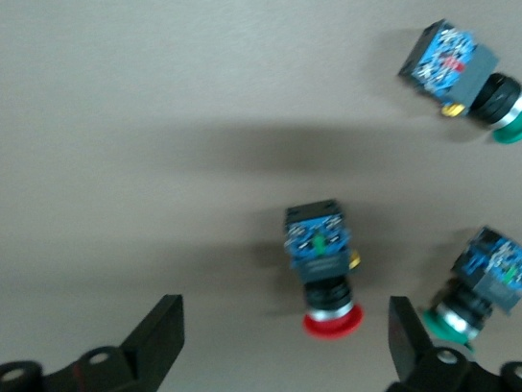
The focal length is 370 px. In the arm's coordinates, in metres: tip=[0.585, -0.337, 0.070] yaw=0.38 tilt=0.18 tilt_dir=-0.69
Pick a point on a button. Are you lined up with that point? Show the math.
Button: at (322, 268)
Spot straight below the gripper: (283, 233)
Error right in the image ≈ 0.022 m
Error up in the image ≈ -0.011 m
Image right, in the arm's axes = (cos(yaw), sin(yaw)) = (cos(0.38), sin(0.38)) = (0.929, 0.371)
Image up, in the arm's axes = (-sin(yaw), cos(yaw)) = (-0.371, 0.929)
Move = error right · image right + error up · image up = 0.022 · (0.929, 0.371) + (-0.011) · (-0.371, 0.929) = (0.025, -0.002) m
New position = tip + move = (0.585, -0.337) + (0.025, -0.002) = (0.610, -0.339) m
Length of the move = √(0.025² + (-0.002)²) = 0.025 m
Lined up (within 0.02 m)? 0.025 ≥ 0.02, so no
